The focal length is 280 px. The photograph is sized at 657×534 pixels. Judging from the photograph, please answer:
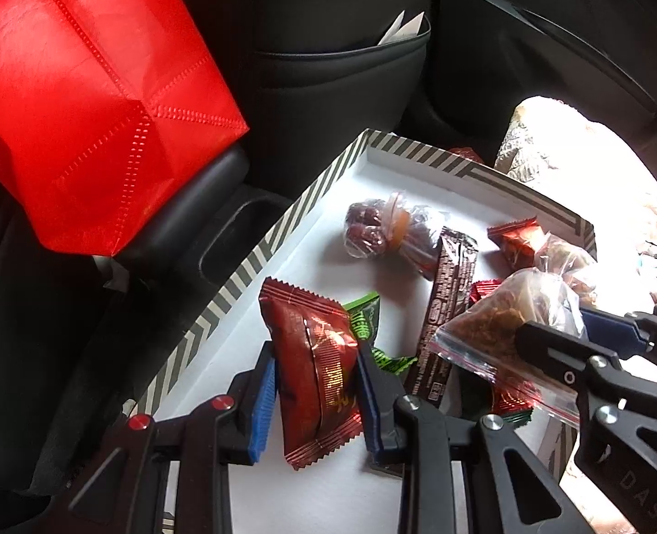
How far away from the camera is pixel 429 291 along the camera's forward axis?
0.180 meters

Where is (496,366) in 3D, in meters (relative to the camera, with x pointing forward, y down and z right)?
(0.111, 0.046, 0.080)

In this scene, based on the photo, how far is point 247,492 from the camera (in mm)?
121

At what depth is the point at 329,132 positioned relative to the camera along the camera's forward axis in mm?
248

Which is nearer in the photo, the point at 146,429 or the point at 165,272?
the point at 146,429

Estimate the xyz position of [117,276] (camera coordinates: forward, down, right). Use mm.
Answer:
(222, 7, -207)

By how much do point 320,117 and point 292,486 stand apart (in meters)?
0.276

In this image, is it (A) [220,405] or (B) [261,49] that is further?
(B) [261,49]

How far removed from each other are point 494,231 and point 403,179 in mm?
93

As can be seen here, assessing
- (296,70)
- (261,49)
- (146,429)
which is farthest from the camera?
(296,70)

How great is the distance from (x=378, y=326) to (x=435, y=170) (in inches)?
5.77

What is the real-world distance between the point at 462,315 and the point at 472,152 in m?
0.641

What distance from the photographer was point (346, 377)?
106 millimetres

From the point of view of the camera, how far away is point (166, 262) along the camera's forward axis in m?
0.184

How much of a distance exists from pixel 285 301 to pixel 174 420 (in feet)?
0.213

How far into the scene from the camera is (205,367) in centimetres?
16.4

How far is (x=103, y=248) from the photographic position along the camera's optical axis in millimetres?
136

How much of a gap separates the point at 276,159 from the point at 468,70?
1.915 ft

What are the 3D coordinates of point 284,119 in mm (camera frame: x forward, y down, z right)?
(207, -121, -35)

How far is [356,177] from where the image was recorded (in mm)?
242

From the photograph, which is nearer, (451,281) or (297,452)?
(297,452)

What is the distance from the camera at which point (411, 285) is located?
0.605 ft

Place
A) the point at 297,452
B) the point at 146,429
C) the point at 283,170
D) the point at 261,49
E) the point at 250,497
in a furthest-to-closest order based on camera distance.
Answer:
the point at 283,170 → the point at 261,49 → the point at 250,497 → the point at 297,452 → the point at 146,429
